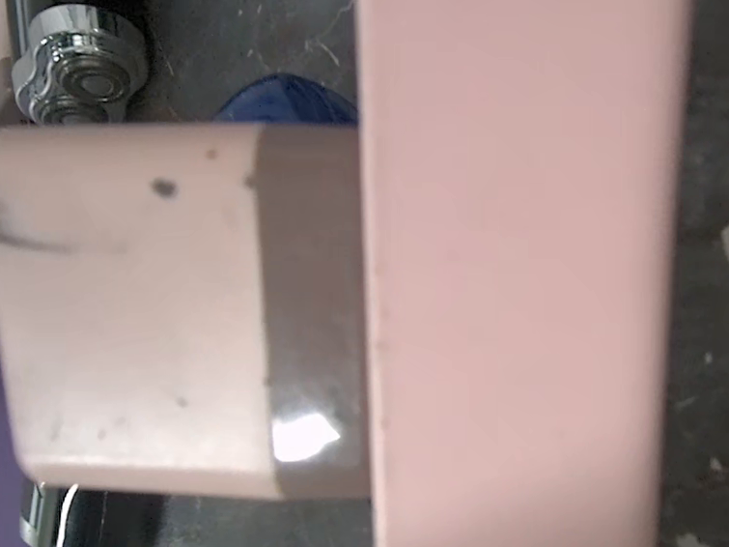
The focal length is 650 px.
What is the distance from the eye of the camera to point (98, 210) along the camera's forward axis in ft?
0.273

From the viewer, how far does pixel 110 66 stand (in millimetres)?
261

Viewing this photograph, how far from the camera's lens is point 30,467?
0.091 m

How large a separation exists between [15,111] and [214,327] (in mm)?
286

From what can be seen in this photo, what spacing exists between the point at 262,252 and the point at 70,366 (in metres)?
0.027

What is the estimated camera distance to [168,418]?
0.084m

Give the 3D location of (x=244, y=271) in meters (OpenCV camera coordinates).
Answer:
(-0.012, 0.000, 0.079)

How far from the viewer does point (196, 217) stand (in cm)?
8.0

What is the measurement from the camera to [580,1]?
0.173 feet

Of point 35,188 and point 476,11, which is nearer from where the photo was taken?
point 476,11

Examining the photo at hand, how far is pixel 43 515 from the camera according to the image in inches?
10.11

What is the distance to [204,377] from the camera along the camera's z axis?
3.23 inches

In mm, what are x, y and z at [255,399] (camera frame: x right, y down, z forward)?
(-12, 14, 81)

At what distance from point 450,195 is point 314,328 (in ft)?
0.090

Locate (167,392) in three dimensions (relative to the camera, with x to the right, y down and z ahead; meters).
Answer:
(-0.022, 0.014, 0.083)

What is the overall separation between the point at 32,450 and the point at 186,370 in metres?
0.023

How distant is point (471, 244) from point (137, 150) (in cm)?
4.3

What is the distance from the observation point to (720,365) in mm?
94

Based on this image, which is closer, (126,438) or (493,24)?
(493,24)
